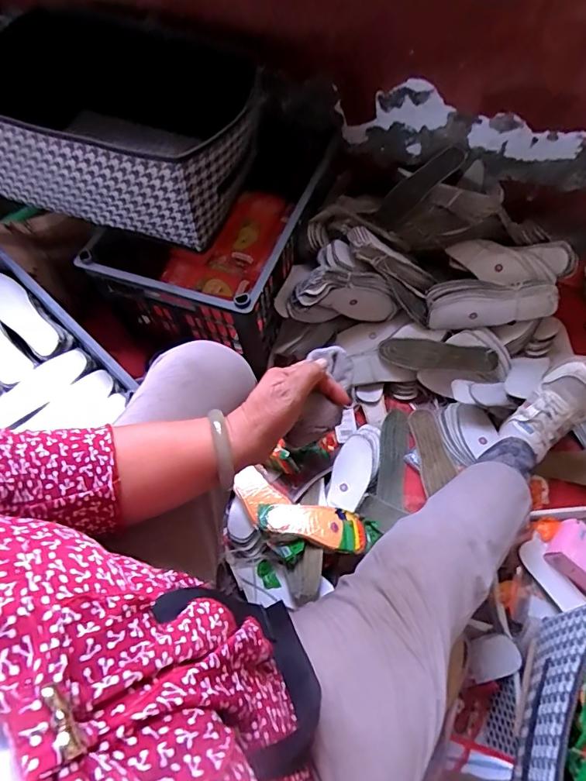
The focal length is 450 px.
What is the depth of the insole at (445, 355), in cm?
87.2
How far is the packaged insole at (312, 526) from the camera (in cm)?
74.6
